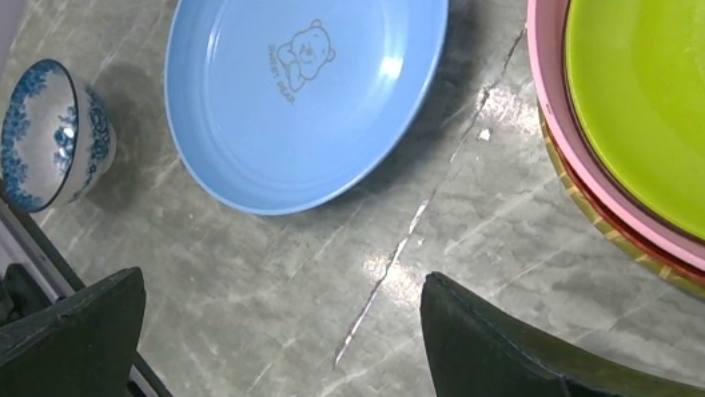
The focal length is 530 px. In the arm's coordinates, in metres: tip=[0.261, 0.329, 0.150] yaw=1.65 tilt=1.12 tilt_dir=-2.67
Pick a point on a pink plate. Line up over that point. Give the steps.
Pink plate: pixel (548, 34)
Where the gripper would land: (462, 280)
Gap right in the picture ≈ 0.054 m
Gap up in the picture ≈ 0.092 m
Picture right, in the arm's axes = (cos(yaw), sin(yaw)) = (cos(1.65), sin(1.65)) = (-0.079, 0.997)
Picture up, in the arm's axes = (-sin(yaw), cos(yaw)) = (-0.997, -0.079)
Move = gap right · picture right + gap up · picture up = 0.054 · (-0.079, 0.997) + 0.092 · (-0.997, -0.079) = (-0.096, 0.047) m
Target = tip + move = (0.261, 0.329) + (-0.096, 0.047) = (0.165, 0.376) m
Distance to move = √((-0.096)² + 0.047²) = 0.107 m
Lined up before moving (within 0.02 m)? 0.107 ≥ 0.02, so no
